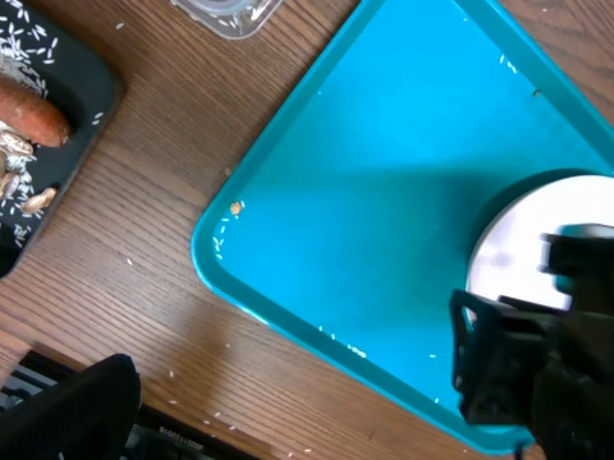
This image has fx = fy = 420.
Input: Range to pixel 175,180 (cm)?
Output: 32.7
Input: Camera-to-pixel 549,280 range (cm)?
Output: 37.1
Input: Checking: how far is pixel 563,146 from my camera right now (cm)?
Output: 33.0
